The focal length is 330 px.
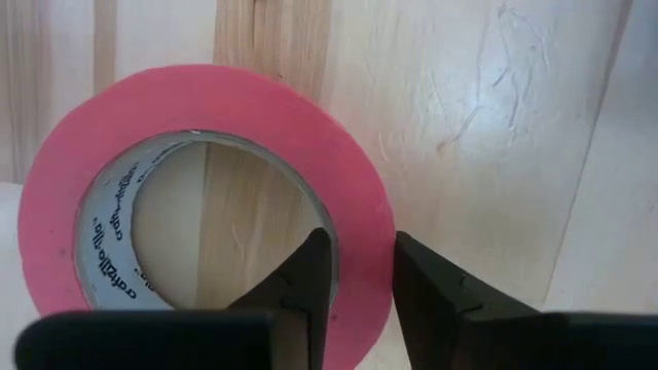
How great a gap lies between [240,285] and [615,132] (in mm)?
141

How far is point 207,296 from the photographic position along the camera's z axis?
129 mm

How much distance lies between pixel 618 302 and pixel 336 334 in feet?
0.34

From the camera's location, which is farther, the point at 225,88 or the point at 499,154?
the point at 499,154

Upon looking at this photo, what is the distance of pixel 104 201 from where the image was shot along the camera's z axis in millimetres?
102

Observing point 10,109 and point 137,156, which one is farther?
point 10,109

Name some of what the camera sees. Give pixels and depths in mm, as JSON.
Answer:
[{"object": "pink tape", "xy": [350, 154], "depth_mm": 87}]

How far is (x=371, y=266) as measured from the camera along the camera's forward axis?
0.301ft

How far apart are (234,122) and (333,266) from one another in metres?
0.05

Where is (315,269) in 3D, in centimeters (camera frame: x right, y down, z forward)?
(-0.4, 1.9, 7.5)

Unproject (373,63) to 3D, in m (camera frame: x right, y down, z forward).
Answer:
(0.014, -0.041, 0.110)

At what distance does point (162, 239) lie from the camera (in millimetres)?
126

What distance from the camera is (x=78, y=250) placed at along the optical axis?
0.10 m

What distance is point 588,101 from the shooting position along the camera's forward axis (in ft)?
0.35

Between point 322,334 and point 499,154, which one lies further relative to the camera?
point 499,154

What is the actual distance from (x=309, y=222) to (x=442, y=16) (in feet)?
0.27

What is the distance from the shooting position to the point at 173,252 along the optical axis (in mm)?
126

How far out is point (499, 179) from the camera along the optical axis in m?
0.11
